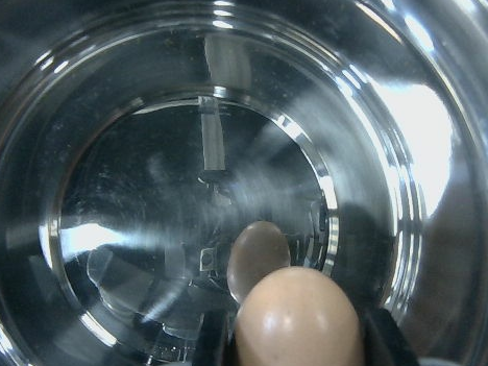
From the end effector fingertips to the brown egg at (299, 360) it is 3 cm.
